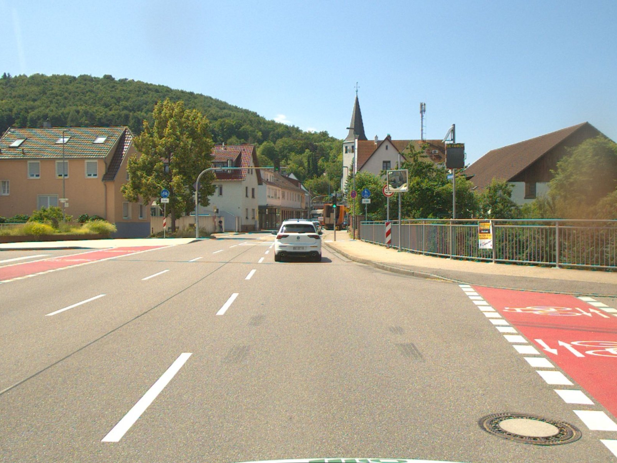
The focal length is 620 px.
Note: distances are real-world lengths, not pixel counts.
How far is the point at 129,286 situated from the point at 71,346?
6992mm

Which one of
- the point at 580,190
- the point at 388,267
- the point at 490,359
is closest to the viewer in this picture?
the point at 490,359

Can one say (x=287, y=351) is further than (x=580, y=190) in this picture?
No

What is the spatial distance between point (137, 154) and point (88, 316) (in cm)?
5001

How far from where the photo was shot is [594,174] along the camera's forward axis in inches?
1632

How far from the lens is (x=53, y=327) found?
30.3ft

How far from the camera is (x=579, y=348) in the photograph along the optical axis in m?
7.81

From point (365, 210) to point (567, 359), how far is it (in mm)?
42940

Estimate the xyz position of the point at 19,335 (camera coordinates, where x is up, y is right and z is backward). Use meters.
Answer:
(-1.35, -3.93, -8.59)

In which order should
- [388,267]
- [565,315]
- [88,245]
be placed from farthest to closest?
[88,245] → [388,267] → [565,315]

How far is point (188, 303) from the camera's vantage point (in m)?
11.7

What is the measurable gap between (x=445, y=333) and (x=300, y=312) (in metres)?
2.72

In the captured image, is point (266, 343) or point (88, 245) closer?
point (266, 343)

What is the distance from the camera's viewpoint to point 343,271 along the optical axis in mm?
18516

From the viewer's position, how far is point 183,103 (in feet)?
172

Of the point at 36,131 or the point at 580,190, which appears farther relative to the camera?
the point at 36,131

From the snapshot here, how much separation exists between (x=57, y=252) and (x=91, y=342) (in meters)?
22.2

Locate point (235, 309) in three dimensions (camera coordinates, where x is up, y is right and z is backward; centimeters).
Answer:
(-128, -125, -1075)

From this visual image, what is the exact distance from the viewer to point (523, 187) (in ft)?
183

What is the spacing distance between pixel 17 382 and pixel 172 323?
3528mm

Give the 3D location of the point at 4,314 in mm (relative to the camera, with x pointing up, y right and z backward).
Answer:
(-1351, -5175, -10759)

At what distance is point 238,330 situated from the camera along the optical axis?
8.91 meters

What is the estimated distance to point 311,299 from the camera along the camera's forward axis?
12277 mm
